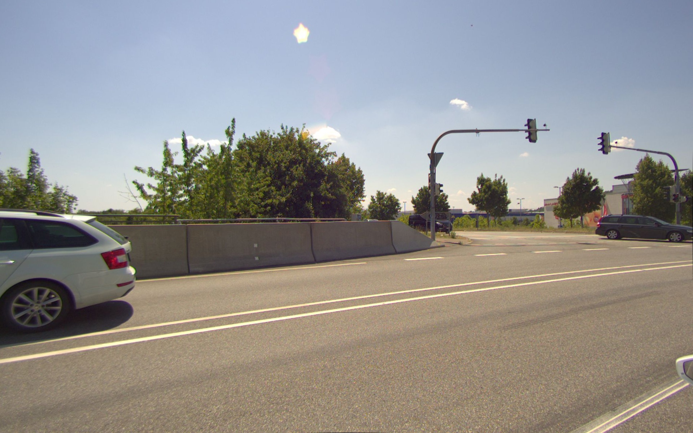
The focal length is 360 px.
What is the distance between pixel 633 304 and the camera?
5.75 m

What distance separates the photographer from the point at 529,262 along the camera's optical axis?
9.97 metres

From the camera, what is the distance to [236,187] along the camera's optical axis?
16365mm

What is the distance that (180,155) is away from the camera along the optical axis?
1380 centimetres

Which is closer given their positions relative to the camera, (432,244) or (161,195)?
(161,195)

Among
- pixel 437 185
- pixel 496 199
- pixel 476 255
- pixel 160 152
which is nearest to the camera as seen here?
pixel 476 255

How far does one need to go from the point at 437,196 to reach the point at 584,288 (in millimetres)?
61006

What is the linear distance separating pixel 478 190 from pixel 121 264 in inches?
2124

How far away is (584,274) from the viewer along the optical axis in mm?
8360

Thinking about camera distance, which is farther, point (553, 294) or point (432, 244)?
point (432, 244)

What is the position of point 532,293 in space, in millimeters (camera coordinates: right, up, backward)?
(3355, -1303, -6492)

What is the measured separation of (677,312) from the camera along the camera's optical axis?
541 cm

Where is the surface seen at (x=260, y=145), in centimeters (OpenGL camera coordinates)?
(-474, 378, -1901)

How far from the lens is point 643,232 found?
20.7 m

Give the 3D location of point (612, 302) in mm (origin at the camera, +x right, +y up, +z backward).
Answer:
(4342, -1329, -5858)

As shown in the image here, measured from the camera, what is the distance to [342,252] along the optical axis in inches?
449

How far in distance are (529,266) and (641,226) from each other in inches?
658

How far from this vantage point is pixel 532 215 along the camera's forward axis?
74.8m

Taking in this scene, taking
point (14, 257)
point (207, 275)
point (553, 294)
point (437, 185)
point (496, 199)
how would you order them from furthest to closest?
point (496, 199) > point (437, 185) > point (207, 275) > point (553, 294) > point (14, 257)

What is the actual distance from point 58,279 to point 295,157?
17.0 m

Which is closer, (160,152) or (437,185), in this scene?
(160,152)

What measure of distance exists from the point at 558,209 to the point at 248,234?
60815 mm

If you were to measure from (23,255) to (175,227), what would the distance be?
14.3 feet
